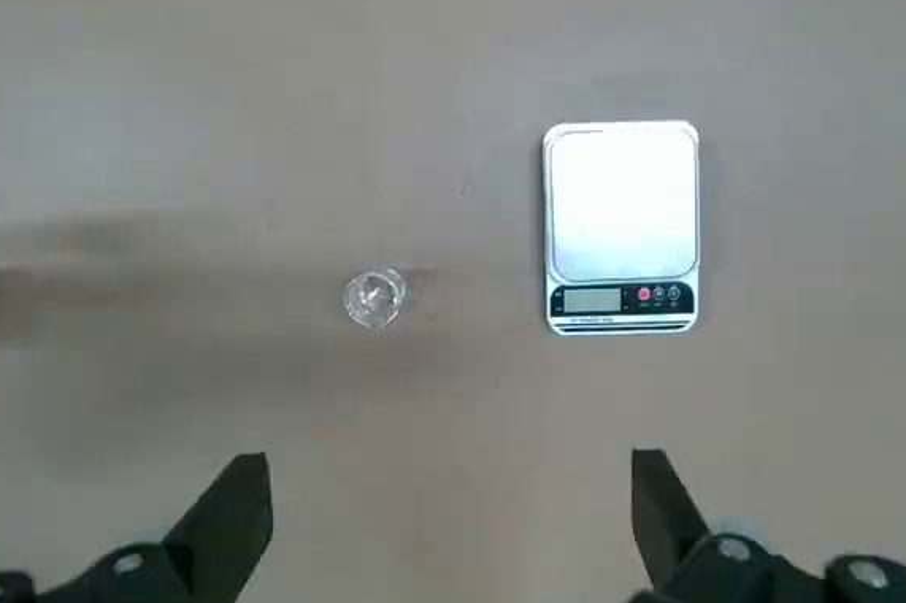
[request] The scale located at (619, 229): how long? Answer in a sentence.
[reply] My estimate is 8.0 inches.
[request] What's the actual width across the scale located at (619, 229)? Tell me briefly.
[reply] Something like 5.6 inches.
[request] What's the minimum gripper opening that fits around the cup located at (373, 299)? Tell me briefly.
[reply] Around 2.4 inches, I'd say.
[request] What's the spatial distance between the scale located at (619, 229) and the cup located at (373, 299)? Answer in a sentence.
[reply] It's about 9.9 inches.
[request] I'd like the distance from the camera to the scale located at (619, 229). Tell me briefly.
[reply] About 22.6 inches.
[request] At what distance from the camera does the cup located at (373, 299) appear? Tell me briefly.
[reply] Approximately 24.3 inches.
